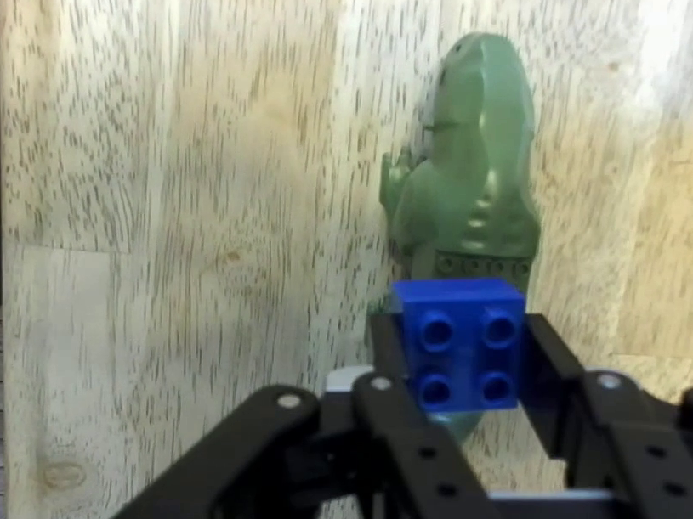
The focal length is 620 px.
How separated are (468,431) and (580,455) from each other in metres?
0.09

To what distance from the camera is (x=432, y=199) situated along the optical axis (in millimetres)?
188

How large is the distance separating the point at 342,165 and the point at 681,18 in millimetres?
137

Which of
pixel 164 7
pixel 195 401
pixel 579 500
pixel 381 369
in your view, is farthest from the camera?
pixel 195 401

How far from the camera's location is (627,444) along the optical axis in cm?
9.7

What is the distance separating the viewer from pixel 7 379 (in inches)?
9.15

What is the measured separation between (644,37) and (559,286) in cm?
9.8

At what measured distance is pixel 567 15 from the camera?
227mm

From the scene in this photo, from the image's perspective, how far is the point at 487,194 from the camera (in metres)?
0.18

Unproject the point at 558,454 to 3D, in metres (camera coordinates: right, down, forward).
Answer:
(0.047, 0.044, 0.138)

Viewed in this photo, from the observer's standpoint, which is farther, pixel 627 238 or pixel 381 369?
pixel 627 238

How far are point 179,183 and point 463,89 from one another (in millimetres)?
102

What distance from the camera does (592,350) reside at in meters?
0.26

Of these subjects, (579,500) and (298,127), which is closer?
(579,500)

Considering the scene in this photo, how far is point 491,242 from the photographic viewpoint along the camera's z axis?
182 mm

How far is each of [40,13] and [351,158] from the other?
0.11 metres

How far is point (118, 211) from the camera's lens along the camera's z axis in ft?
0.72

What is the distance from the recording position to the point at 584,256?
0.825 feet

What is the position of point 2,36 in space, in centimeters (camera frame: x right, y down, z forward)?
(-11.2, -7.3, 20.6)

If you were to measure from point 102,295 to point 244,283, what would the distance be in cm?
5.1

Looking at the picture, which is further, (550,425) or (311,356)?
(311,356)

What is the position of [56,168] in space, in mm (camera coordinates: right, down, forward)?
(-99, -31, 214)

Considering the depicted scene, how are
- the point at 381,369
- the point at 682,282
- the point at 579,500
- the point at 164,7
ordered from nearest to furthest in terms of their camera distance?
1. the point at 579,500
2. the point at 381,369
3. the point at 164,7
4. the point at 682,282
